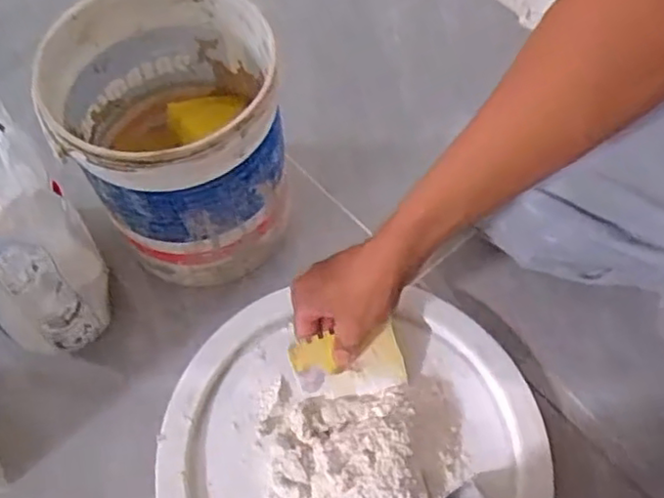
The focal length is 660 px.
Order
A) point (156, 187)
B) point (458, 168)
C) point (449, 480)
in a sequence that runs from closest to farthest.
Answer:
1. point (458, 168)
2. point (156, 187)
3. point (449, 480)

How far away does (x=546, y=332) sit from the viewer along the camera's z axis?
1.941 feet

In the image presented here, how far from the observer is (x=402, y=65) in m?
0.764

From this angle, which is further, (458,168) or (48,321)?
(48,321)

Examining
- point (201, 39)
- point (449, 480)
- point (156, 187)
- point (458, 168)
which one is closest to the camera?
point (458, 168)

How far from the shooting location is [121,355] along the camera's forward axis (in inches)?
23.27

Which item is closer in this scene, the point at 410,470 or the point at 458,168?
the point at 458,168

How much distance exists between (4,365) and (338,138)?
397 millimetres

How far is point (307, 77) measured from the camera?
0.763 meters

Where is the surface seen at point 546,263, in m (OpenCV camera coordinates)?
(0.173, 0.011, 0.536)

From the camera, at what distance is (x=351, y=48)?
0.776m

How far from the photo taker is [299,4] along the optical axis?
0.808m

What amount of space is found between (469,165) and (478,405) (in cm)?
23.0

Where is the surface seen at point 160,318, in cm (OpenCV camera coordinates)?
(-15.9, 6.5, 60.9)

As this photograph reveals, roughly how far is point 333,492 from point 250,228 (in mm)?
222

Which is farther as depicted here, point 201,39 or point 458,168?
point 201,39

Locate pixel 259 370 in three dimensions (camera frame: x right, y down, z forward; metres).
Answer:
(-0.062, 0.105, 0.567)

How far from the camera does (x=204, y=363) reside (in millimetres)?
562

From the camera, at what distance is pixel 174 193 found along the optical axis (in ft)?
1.573

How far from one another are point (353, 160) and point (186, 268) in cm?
21.9

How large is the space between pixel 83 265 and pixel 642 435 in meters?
0.481

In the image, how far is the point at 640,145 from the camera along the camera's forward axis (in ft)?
1.494

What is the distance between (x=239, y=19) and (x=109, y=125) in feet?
0.534
